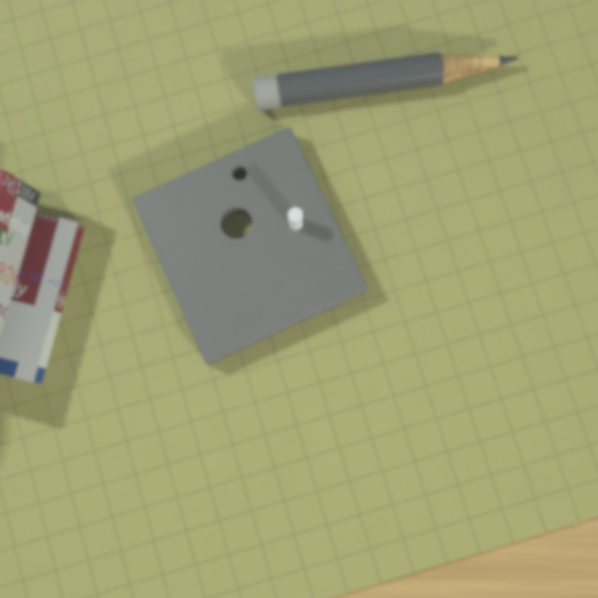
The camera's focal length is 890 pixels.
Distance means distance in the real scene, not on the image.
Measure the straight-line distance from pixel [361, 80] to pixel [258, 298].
8cm
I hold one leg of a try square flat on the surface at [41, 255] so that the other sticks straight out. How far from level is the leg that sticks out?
90 deg
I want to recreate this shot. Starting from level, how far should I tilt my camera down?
82 deg
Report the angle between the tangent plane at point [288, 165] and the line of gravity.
90 deg
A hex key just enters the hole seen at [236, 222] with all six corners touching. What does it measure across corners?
1cm
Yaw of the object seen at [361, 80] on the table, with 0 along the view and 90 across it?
85 deg
